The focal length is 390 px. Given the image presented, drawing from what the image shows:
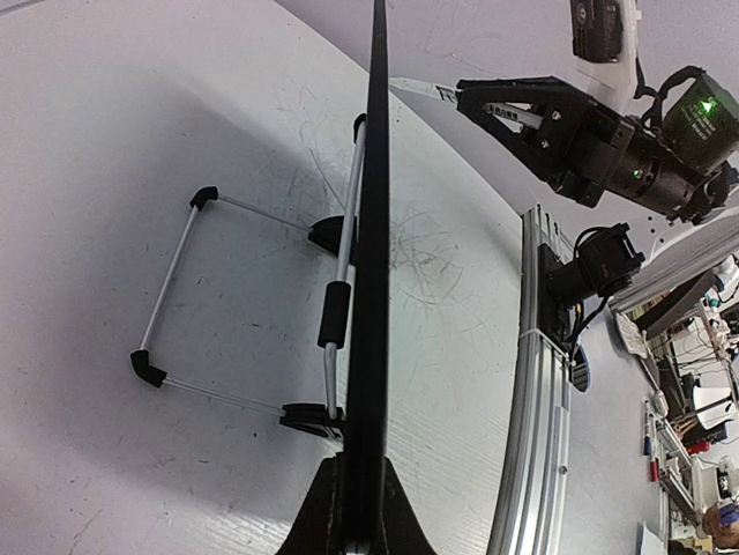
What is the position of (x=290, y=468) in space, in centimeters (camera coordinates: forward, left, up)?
(23.2, 4.5, -12.9)

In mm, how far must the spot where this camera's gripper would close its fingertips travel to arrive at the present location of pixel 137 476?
163

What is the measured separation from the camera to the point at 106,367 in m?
0.195

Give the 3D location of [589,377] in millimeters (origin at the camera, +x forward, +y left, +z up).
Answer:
(510, -347, -162)

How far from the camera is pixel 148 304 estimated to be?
0.230 metres

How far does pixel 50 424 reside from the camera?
159 mm

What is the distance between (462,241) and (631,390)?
51.2cm

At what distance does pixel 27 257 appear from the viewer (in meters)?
0.189

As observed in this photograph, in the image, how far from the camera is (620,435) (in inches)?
20.47

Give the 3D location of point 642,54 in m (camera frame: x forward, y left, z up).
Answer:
(0.436, -0.438, 0.333)

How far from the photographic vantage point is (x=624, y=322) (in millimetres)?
709

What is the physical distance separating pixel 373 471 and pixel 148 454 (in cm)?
18.6

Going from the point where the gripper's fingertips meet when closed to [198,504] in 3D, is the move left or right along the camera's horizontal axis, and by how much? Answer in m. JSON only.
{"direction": "left", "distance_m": 0.094}

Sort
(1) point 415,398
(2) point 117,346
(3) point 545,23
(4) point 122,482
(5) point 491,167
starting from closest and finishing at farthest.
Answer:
1. (4) point 122,482
2. (2) point 117,346
3. (1) point 415,398
4. (3) point 545,23
5. (5) point 491,167

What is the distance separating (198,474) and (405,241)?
0.304 m

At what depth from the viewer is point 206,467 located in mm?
202

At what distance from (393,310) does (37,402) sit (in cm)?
29.1

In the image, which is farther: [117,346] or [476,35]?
[476,35]

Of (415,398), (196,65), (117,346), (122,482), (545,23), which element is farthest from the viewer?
(545,23)

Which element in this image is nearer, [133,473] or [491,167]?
[133,473]

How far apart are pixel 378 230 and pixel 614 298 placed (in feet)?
2.760

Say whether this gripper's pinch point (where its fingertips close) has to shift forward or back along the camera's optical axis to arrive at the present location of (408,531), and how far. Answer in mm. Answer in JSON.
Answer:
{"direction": "back", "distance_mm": 34}

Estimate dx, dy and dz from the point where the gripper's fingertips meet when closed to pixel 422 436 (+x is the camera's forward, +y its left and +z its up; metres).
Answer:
(0.211, -0.052, -0.086)

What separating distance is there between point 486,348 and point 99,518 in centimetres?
38.6

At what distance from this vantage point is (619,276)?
443mm

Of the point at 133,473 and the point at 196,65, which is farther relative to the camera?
the point at 196,65

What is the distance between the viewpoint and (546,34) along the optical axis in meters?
0.480
